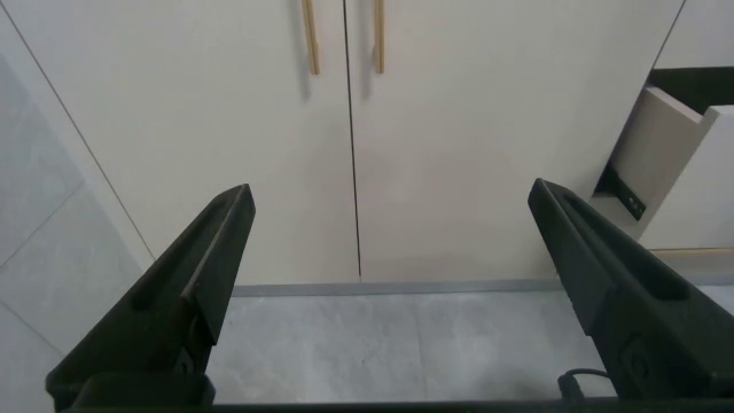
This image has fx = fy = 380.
Is the cabinet handles seen at (x=311, y=34) in excess of 180 mm from the lens? Reply YES or NO.
=> YES
please estimate depth for the point at (x=217, y=51)
=> 450 mm
distance camera the point at (x=125, y=230)
=> 639 mm
